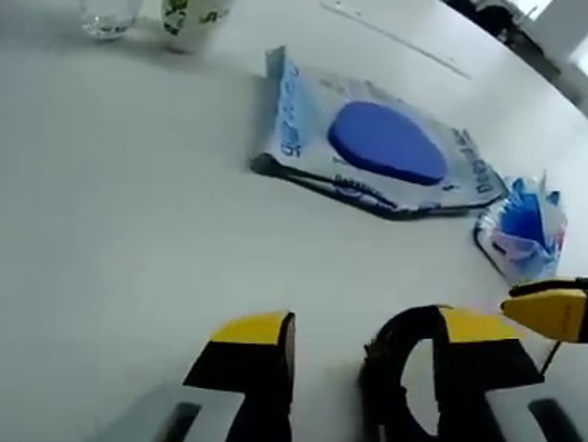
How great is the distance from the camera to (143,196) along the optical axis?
6.23 inches

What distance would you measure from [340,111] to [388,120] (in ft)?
0.153

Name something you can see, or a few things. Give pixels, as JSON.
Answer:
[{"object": "white table", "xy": [45, 197]}]

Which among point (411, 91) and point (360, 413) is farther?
point (411, 91)

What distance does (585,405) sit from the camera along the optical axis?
0.596 ft

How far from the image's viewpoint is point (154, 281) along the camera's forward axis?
141mm

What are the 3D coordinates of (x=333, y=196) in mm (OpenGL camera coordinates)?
(25, 16, -207)

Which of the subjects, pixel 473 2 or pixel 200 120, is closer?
pixel 200 120

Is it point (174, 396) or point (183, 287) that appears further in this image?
point (183, 287)

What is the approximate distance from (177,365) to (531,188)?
1.059 feet

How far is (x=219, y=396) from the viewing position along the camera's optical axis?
7.1 centimetres

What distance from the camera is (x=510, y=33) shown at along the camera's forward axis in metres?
1.951

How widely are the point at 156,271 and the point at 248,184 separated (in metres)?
0.075

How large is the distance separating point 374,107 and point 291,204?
13.0 cm

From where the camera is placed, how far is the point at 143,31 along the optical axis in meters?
0.217

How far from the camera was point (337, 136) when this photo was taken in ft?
0.731

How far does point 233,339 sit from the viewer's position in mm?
97

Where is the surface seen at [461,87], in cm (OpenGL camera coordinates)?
(24.7, 19.8, -41.2)
